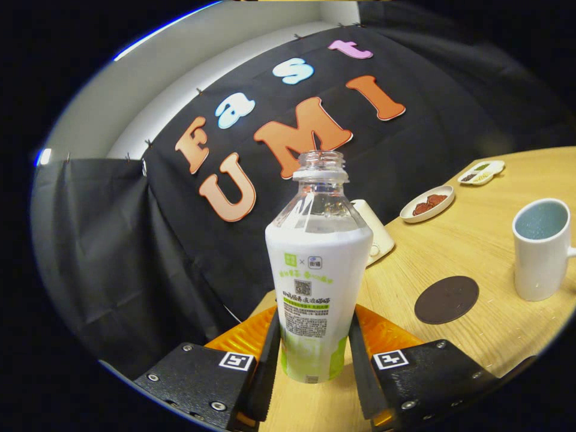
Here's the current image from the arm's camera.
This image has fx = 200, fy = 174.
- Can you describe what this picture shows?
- A gripper holds an open plastic bottle with a white and green label above a wooden table with a mug, a dark round mat and a small dish, in front of a black curtain bearing the letters "Fast UMI".
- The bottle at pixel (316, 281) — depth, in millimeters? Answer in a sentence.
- Seen from the camera, the bottle at pixel (316, 281) lies at a depth of 87 mm.
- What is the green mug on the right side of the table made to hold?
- The mug is white outside, not green; it's made for drinks.
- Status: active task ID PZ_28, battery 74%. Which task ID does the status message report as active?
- The active task ID is PZ_28.
